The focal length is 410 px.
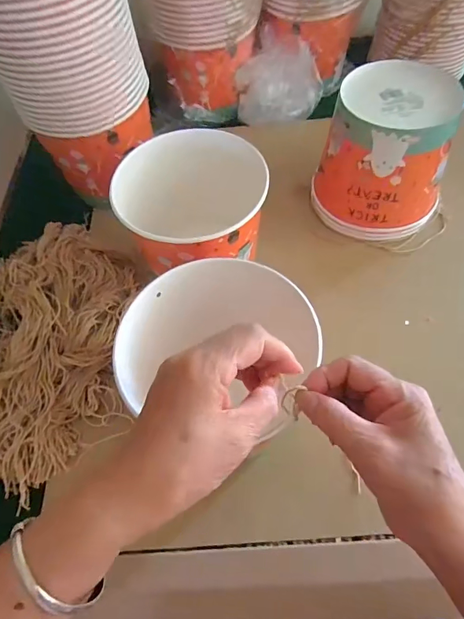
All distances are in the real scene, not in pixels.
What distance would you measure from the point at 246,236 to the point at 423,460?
10.43 inches

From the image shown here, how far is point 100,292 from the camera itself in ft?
1.570

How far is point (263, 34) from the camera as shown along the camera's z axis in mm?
629

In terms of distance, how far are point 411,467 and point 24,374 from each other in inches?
14.45

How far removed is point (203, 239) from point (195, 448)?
0.723 ft

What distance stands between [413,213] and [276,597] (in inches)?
18.40

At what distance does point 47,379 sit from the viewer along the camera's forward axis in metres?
0.419

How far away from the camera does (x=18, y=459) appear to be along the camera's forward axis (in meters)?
0.402

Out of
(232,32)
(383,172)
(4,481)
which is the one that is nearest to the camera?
(4,481)

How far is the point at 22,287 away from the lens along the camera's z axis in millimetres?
469

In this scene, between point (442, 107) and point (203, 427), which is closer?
point (203, 427)

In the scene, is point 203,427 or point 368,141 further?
point 368,141

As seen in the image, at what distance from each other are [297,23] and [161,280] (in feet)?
1.614

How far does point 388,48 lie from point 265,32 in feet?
0.716

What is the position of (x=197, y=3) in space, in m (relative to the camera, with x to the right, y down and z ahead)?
(-0.047, -0.419, 0.563)

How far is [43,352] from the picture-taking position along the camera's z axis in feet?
1.406

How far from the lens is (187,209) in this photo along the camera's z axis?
1.472ft

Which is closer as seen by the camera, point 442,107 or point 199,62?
point 442,107

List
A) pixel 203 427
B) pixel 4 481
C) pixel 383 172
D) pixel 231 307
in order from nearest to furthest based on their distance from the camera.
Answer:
pixel 203 427 → pixel 231 307 → pixel 4 481 → pixel 383 172

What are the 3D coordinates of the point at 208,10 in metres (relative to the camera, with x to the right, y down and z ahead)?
(-0.032, -0.411, 0.564)

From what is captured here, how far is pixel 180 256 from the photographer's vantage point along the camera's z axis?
0.415 m

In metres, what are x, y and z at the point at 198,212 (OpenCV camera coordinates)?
(-0.037, -0.106, 0.451)

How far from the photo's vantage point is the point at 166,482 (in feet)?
0.696
